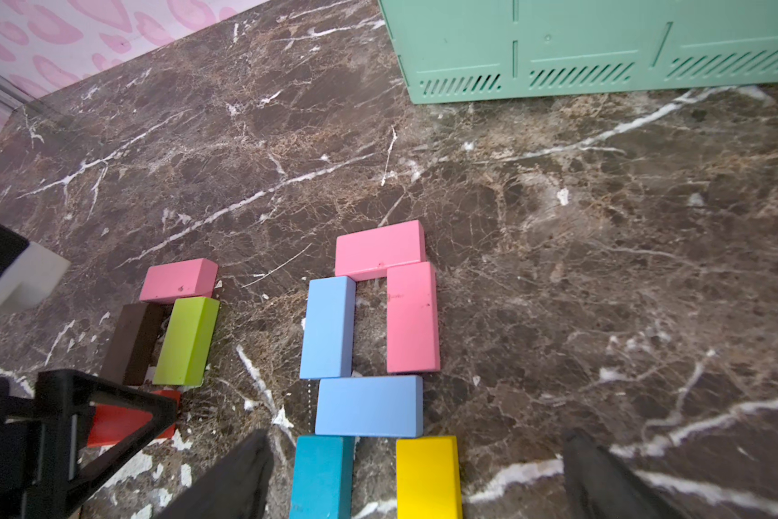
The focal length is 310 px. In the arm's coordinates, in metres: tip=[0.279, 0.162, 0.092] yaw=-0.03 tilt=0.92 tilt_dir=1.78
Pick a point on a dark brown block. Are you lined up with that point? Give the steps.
Dark brown block: at (138, 325)
Going straight down, the gripper lands at: (461, 435)
Error right in the image: about -0.251 m
Error up in the image: about 0.069 m
Image right, in the arm's axes = (cos(yaw), sin(yaw)) = (cos(-0.03), sin(-0.03)) = (1.000, -0.030)
Image up, in the arm's axes = (-sin(yaw), cos(yaw)) = (0.030, 1.000)
Move = error right * image right + error up * image up = -0.251 * (1.000, -0.030) + 0.069 * (0.030, 1.000) = (-0.249, 0.077) m
New position = tip + move = (0.279, 0.162) + (-0.249, 0.077) = (0.030, 0.239) m
Length of the move = sqrt((-0.249)^2 + 0.077^2) = 0.261 m
Lined up (within 0.02 m)? 0.261 >= 0.02, so no
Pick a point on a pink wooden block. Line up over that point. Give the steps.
Pink wooden block: at (187, 278)
Going straight down, the gripper lands at: (461, 435)
Error right in the image: about -0.211 m
Error up in the image: about 0.103 m
Image right, in the arm's axes = (cos(yaw), sin(yaw)) = (cos(-0.03), sin(-0.03)) = (1.000, -0.030)
Image up, in the arm's axes = (-sin(yaw), cos(yaw)) = (0.030, 1.000)
Move = error right * image right + error up * image up = -0.211 * (1.000, -0.030) + 0.103 * (0.030, 1.000) = (-0.208, 0.109) m
New position = tip + move = (0.279, 0.162) + (-0.208, 0.109) = (0.071, 0.271) m
Length of the move = sqrt((-0.208)^2 + 0.109^2) = 0.235 m
Lined up before moving (within 0.02 m)? 0.235 >= 0.02, so no
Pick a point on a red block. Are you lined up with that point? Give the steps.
Red block: at (117, 422)
Going straight down, the gripper lands at: (461, 435)
Error right in the image: about -0.240 m
Error up in the image: about 0.005 m
Image right, in the arm's axes = (cos(yaw), sin(yaw)) = (cos(-0.03), sin(-0.03)) = (1.000, -0.030)
Image up, in the arm's axes = (-sin(yaw), cos(yaw)) = (0.030, 1.000)
Move = error right * image right + error up * image up = -0.240 * (1.000, -0.030) + 0.005 * (0.030, 1.000) = (-0.240, 0.012) m
New position = tip + move = (0.279, 0.162) + (-0.240, 0.012) = (0.039, 0.174) m
Length of the move = sqrt((-0.240)^2 + 0.012^2) = 0.240 m
Lined up (within 0.02 m)? 0.240 >= 0.02, so no
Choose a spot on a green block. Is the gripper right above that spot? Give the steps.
Green block: at (181, 359)
Going straight down, the gripper lands at: (461, 435)
Error right in the image: about -0.197 m
Error up in the image: about 0.043 m
Image right, in the arm's axes = (cos(yaw), sin(yaw)) = (cos(-0.03), sin(-0.03)) = (1.000, -0.030)
Image up, in the arm's axes = (-sin(yaw), cos(yaw)) = (0.030, 1.000)
Move = error right * image right + error up * image up = -0.197 * (1.000, -0.030) + 0.043 * (0.030, 1.000) = (-0.196, 0.049) m
New position = tip + move = (0.279, 0.162) + (-0.196, 0.049) = (0.083, 0.211) m
Length of the move = sqrt((-0.196)^2 + 0.049^2) = 0.202 m
Lined up (within 0.02 m)? 0.202 >= 0.02, so no
